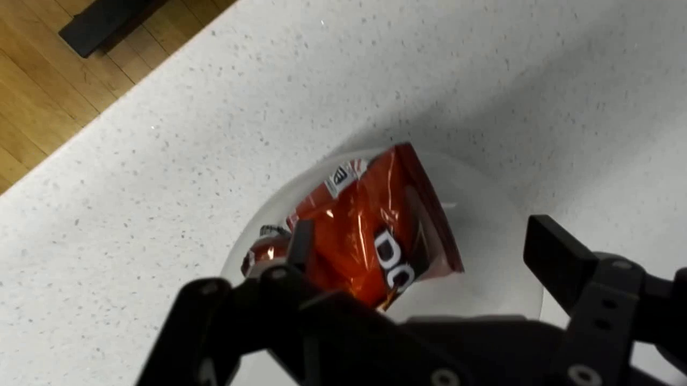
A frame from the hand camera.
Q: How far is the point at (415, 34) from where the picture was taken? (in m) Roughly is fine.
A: approximately 0.28 m
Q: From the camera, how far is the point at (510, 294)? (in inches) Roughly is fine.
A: approximately 13 in
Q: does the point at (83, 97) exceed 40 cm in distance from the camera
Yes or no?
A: yes
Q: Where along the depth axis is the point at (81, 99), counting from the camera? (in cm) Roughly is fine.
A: approximately 102 cm
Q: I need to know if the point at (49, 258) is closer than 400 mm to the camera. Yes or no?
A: yes
